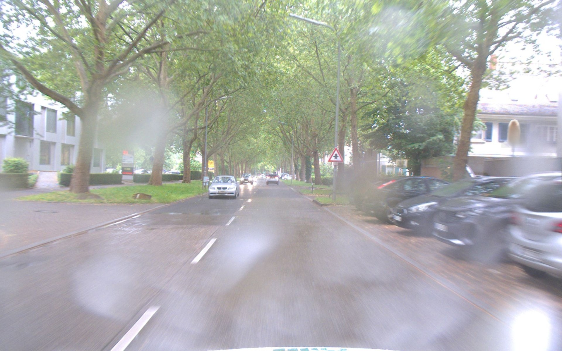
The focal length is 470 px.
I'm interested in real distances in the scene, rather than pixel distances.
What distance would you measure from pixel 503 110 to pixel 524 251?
115ft

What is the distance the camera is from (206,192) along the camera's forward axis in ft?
123

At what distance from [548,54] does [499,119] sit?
16.9 m

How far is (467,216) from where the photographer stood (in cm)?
876

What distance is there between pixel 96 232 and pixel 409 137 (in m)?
29.1

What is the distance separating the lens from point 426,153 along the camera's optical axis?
3592 cm

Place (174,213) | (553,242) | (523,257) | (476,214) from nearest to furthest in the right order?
(553,242) < (523,257) < (476,214) < (174,213)

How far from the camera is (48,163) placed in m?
51.6

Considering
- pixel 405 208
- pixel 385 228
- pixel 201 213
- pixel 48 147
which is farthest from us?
pixel 48 147

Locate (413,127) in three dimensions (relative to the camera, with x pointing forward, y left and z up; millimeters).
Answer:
(36195, -9791, 3286)

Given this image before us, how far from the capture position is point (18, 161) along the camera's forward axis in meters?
37.7

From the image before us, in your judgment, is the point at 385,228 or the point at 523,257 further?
the point at 385,228

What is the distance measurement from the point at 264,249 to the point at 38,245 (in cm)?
498

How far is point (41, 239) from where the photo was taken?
11.1m

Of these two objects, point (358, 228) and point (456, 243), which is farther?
point (358, 228)

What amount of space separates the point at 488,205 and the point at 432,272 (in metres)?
1.85

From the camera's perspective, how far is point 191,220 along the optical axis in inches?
601

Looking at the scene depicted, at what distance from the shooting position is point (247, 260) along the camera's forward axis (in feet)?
28.0

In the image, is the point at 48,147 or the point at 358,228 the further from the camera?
the point at 48,147

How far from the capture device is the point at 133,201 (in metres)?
21.8

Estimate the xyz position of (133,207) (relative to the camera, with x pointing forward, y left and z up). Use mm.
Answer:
(20289, 6552, -1412)

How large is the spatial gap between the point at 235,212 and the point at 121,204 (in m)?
5.78

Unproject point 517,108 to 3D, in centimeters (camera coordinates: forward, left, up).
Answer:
(3851, -1893, 500)
